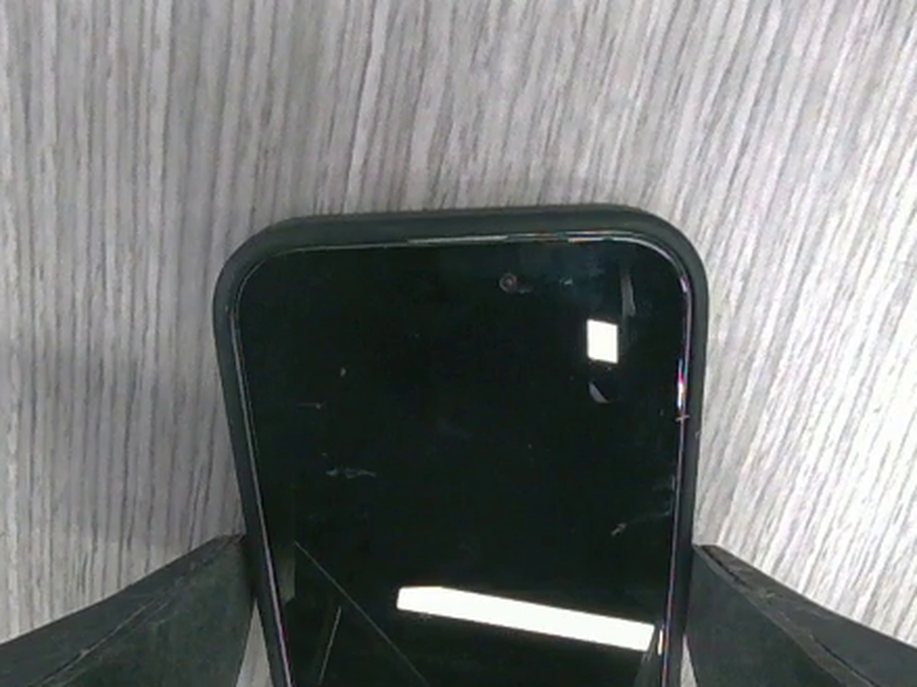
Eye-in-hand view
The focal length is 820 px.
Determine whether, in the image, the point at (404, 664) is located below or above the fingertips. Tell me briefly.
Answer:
The point at (404, 664) appears below the fingertips in the image.
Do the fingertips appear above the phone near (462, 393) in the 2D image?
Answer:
No.
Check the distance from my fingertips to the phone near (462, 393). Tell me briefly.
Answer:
Close to 3.5cm.
